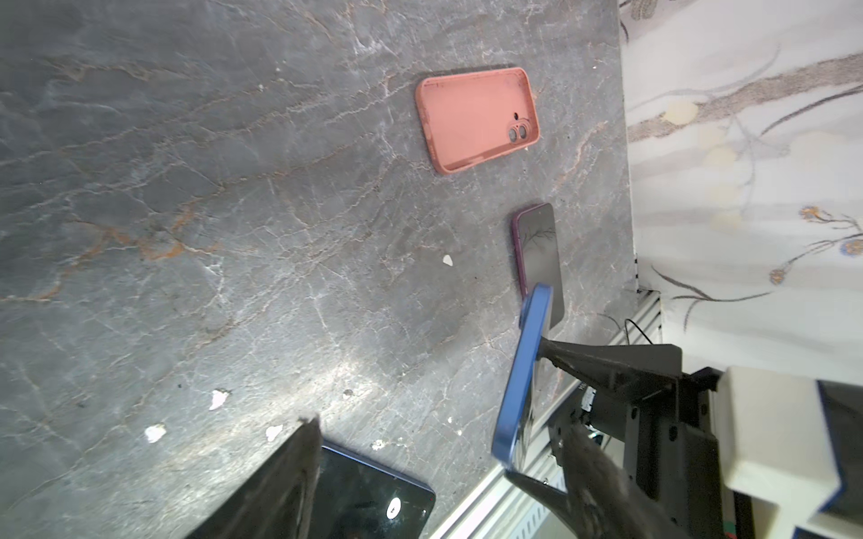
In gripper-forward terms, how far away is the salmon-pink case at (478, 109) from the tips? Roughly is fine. Looks like 26 cm.
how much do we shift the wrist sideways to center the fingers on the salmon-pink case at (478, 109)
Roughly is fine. That's 4 cm to the right.
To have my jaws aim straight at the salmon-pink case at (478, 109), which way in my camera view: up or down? Up.
